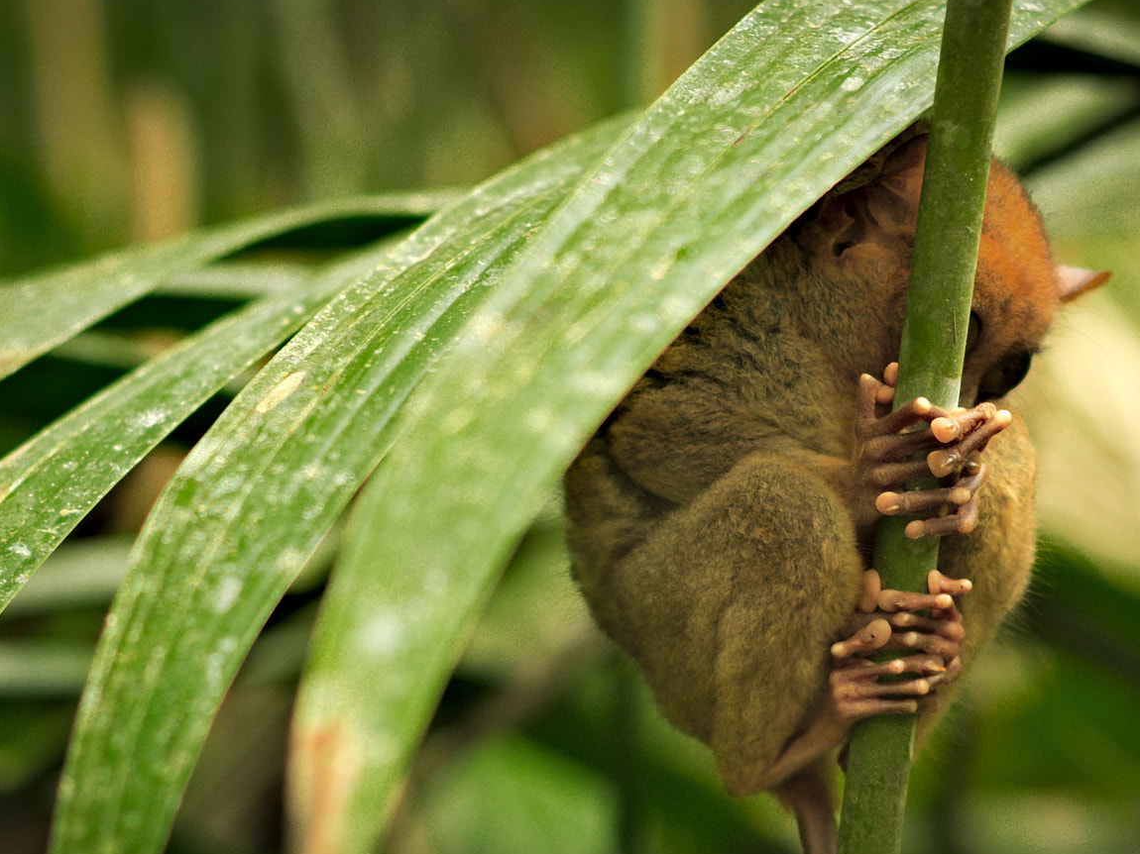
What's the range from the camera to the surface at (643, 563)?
25.0cm
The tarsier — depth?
23.7cm
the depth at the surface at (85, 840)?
13.1cm
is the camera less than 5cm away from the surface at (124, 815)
nope
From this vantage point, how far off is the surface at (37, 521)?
16.7cm
